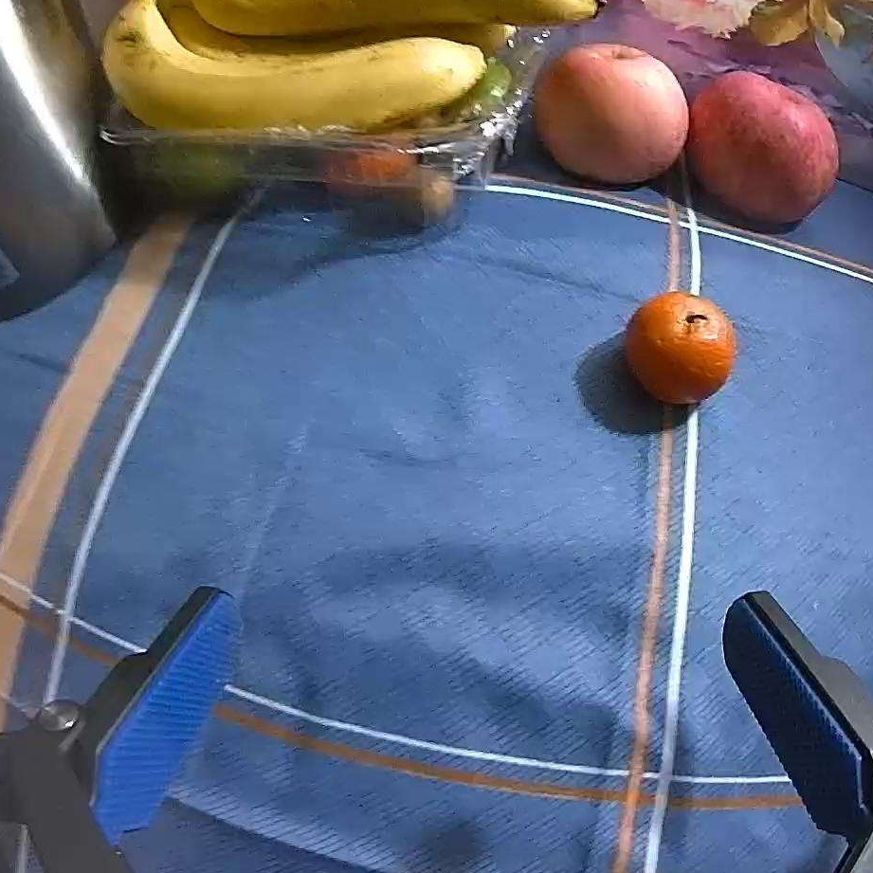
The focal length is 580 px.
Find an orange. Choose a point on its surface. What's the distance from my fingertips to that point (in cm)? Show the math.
Where the fingertips would meet: pixel (475, 571), depth: about 13.1 cm
Orange: pixel (679, 347), depth: about 18.3 cm
Ahead = object depth - fingertip depth = 18.3 - 13.1 = 5.2 cm
Right of the fingertips: about 6.7 cm
Down from the fingertips: about -5.9 cm
Straight-line distance = sqrt(ahead^2 + right^2 + down^2) = sqrt(5.2^2 + 6.7^2 + (-5.9)^2) = 10.3 cm
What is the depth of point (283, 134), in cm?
18.7
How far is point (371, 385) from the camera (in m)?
0.201
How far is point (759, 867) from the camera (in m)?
0.128
